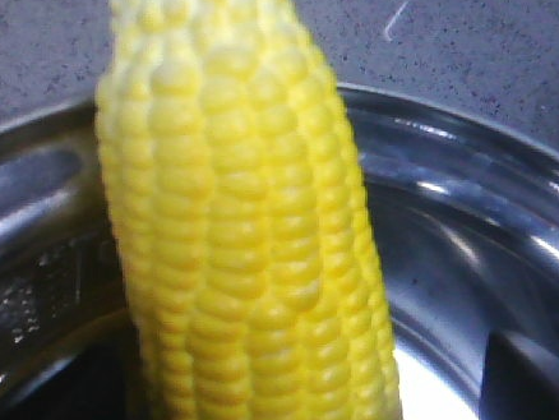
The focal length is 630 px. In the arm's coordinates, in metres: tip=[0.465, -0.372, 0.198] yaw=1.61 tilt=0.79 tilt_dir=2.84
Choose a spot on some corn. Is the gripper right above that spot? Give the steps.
Corn: at (232, 174)
Spot straight below the gripper: (305, 384)
Offset right in the picture ≈ -0.026 m
Offset up in the picture ≈ 0.023 m
Picture right, in the arm's axes = (cos(yaw), sin(yaw)) = (cos(1.61), sin(1.61)) = (-0.039, 0.999)
Picture up, in the arm's axes = (-sin(yaw), cos(yaw)) = (-0.999, -0.039)
Move = offset right · picture right + offset up · picture up = -0.026 · (-0.039, 0.999) + 0.023 · (-0.999, -0.039) = (-0.022, -0.027) m
Target = tip + move = (0.465, -0.372) + (-0.022, -0.027) = (0.443, -0.399) m
Distance to move = √((-0.022)² + (-0.027)²) = 0.035 m
Lined up (within 0.02 m)? 0.035 ≥ 0.02, so no
